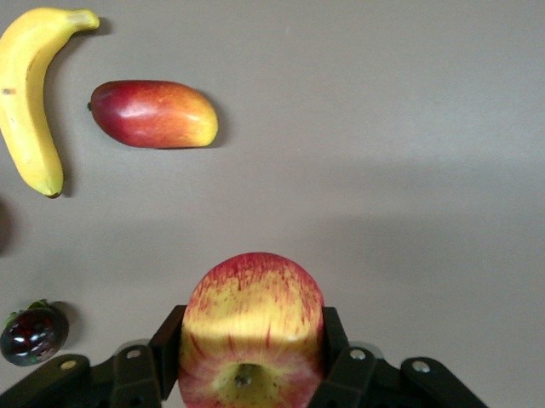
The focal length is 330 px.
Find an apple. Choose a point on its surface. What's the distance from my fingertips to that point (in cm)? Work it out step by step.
Where the fingertips would meet: at (254, 332), depth ≈ 16.4 cm
Apple: at (252, 323), depth ≈ 12.6 cm
Forward = object depth - fingertip depth = 12.6 - 16.4 = -3.8 cm
Right of the fingertips ≈ 0.2 cm
Down from the fingertips ≈ -1.8 cm
Distance = √(forward² + right² + down²) = √((-3.8)² + 0.2² + (-1.8)²) = 4.2 cm
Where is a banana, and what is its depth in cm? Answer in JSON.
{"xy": [35, 37], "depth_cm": 31.3}
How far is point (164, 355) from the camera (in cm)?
12.4
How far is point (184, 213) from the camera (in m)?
0.368
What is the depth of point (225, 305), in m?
0.132
